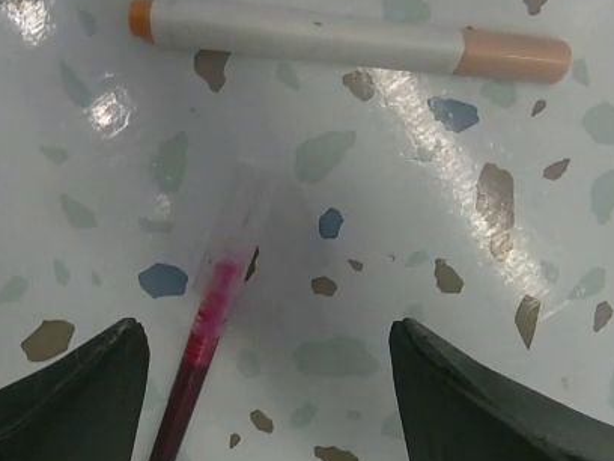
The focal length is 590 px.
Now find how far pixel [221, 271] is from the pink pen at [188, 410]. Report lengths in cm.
Just about 5.1cm.

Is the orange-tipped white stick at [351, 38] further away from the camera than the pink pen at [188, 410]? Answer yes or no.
no

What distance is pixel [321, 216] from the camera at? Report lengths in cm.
Around 18.7cm.

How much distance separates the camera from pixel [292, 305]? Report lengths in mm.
Depth: 194mm.

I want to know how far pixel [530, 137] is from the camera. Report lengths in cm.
It's 18.4cm away.

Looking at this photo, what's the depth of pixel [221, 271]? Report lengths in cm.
The camera is 19.0cm from pixel [221, 271].

